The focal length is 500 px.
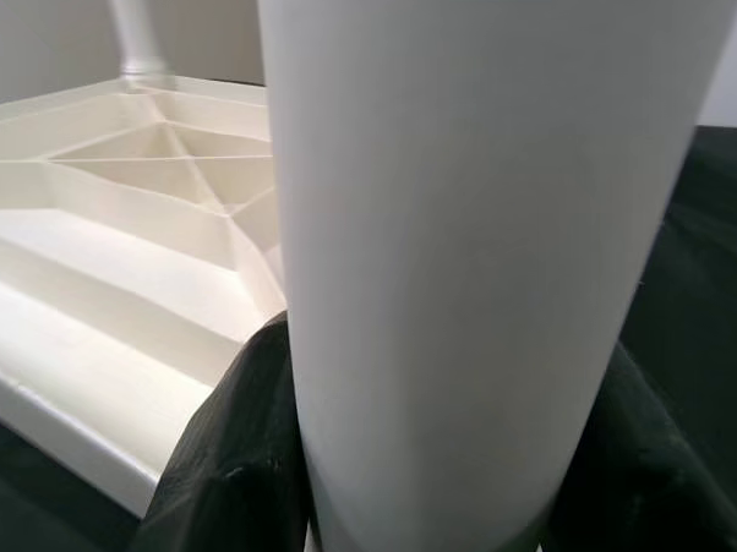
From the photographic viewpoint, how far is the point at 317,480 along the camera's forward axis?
0.061 metres

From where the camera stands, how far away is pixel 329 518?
6.2cm

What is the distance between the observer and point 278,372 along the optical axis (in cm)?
6.5

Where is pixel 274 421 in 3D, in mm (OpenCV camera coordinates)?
(-11, 17, 59)

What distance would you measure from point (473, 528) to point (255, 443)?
26 mm

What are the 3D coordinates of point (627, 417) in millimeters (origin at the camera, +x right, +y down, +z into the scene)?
(29, 16, 57)

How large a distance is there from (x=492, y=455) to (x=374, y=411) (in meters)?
0.013

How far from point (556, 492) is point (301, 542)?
0.105 feet

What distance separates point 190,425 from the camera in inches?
2.49

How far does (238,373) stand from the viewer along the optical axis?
67 millimetres

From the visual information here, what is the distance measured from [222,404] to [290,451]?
1.1 cm

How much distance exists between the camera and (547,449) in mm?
54

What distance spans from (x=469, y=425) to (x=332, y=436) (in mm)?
15

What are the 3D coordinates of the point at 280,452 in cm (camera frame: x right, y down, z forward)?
(-1.0, 2.0, 5.6)

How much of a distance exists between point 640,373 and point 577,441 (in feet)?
0.047

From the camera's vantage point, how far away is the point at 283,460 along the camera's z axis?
5.6 cm

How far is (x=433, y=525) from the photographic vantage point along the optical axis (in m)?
0.056

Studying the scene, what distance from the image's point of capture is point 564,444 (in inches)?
2.19
